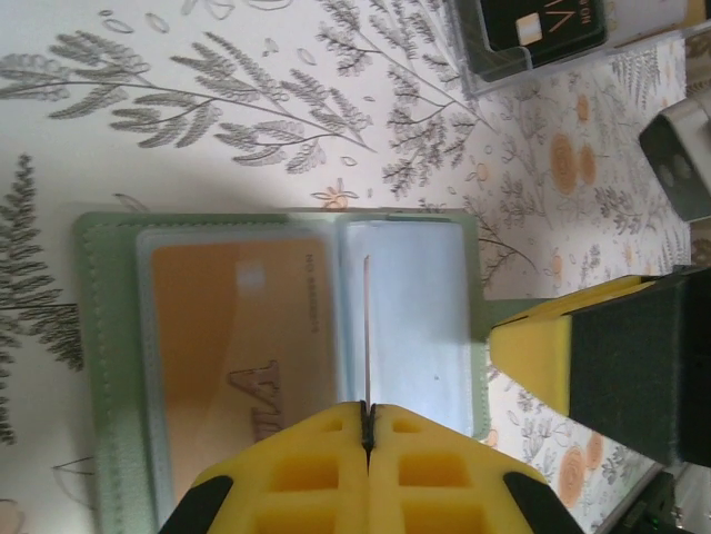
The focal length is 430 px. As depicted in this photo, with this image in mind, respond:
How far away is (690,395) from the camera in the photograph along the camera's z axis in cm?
13.5

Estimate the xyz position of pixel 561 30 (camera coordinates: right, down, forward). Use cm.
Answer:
(8.6, -10.0, 18.2)

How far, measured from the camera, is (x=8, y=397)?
9.2 cm

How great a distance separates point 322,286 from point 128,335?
5.7cm

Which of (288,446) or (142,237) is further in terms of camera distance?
(142,237)

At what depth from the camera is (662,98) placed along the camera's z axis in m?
0.438

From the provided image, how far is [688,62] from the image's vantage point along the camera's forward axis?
55.9cm

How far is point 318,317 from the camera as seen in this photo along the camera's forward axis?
0.138 m

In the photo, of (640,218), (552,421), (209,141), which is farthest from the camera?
(640,218)

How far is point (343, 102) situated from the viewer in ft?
0.510

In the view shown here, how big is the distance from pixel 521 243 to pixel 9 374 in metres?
0.224

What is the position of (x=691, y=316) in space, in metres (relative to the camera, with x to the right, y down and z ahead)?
(0.104, 0.015, 0.135)

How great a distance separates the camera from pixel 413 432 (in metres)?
0.076

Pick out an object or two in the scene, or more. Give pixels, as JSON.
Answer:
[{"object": "clear divided tray", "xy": [479, 69]}]

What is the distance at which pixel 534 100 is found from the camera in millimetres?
253

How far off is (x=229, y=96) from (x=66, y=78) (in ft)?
0.134

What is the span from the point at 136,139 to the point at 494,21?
0.532ft

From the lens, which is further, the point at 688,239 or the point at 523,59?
the point at 688,239
